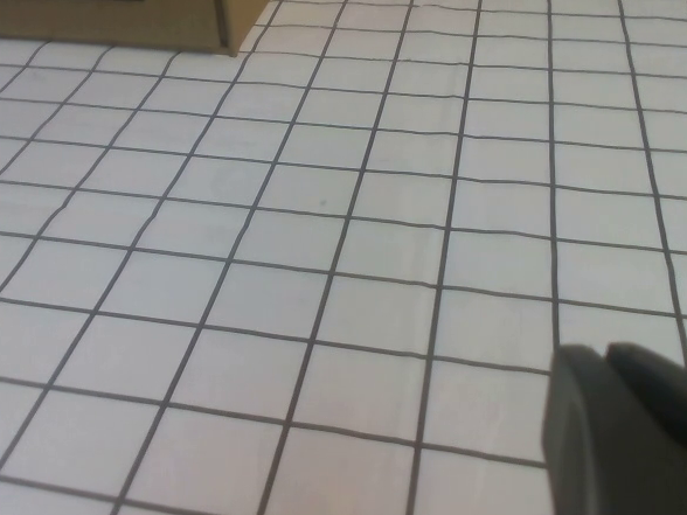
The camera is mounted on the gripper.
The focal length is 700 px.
nearer to lens (the spot at pixel (x=609, y=413) / the spot at pixel (x=207, y=322)) = the spot at pixel (x=609, y=413)
the spot at pixel (x=633, y=402) depth estimate = 9.3cm
viewer distance to the spot at pixel (x=540, y=126) = 39.2cm
camera-to-spot at pixel (x=129, y=19) distance = 45.6cm
